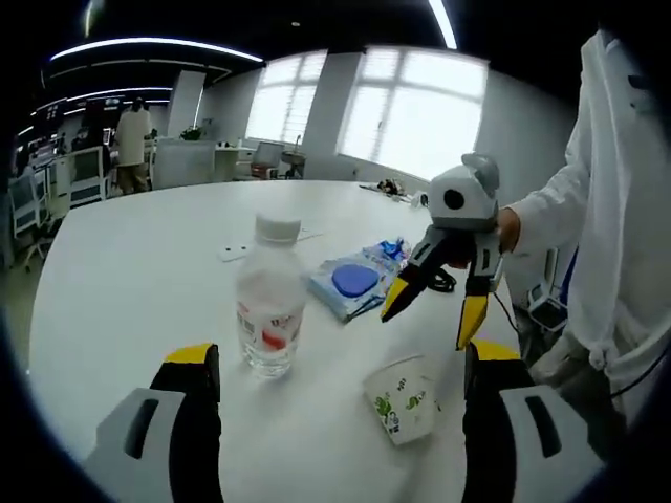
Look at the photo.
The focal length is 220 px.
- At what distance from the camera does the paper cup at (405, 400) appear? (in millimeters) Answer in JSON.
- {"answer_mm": 159}
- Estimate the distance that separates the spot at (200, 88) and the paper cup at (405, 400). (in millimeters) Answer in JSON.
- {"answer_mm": 6535}
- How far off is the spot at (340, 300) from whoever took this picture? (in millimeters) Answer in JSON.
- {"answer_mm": 344}
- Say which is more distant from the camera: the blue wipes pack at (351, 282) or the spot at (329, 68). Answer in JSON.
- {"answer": "spot at (329, 68)"}
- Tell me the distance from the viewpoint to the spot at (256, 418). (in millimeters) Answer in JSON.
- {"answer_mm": 155}
